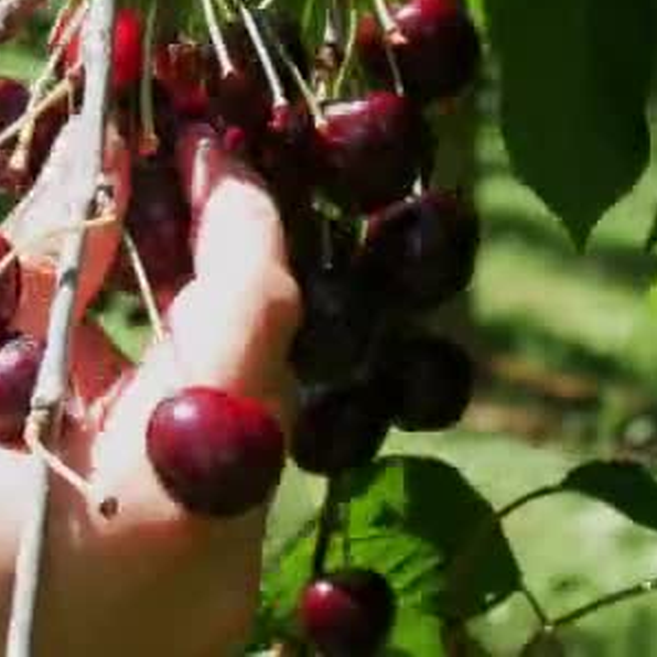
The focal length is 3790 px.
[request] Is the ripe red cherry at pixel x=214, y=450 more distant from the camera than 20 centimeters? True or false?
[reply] true
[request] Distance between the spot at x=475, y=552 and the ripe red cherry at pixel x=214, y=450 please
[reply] 31.5 centimeters
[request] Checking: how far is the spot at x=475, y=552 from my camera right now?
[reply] 90.4 centimeters
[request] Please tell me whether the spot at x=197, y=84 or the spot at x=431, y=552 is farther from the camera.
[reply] the spot at x=431, y=552
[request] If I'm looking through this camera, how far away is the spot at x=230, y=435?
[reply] 59.9 centimeters
